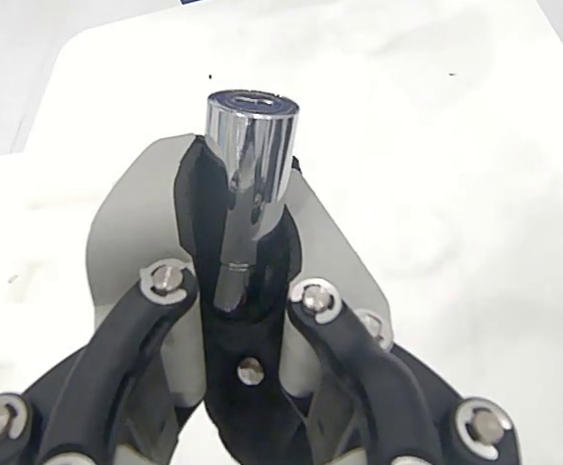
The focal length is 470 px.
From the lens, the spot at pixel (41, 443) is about 2.9 in away.
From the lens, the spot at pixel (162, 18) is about 24.4 in away.
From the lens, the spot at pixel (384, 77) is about 18.9 in away.
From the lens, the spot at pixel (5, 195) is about 18.1 in away.
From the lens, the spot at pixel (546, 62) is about 17.5 in away.
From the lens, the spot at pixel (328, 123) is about 18.3 in away.
